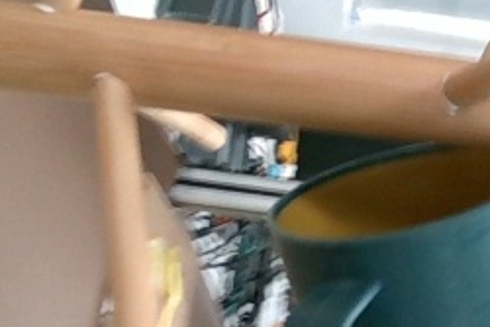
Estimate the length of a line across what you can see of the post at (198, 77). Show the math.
True span ≈ 2.3 cm
Endpoints: (194, 111), (205, 25)
Span in pixels = √((205 - 194)² + (111 - 25)²) = 87 px
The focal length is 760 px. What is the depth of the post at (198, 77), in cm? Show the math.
Depth = focal length · true span / span in pixels = 760 · 2.3 / 87 = 20.1 cm
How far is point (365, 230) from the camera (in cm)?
23.6
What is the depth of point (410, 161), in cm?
22.7
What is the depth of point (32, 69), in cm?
20.2
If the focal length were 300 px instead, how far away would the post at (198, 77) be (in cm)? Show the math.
Depth = focal length · true span / span in pixels = 300 · 2.3 / 87 = 7.9 cm
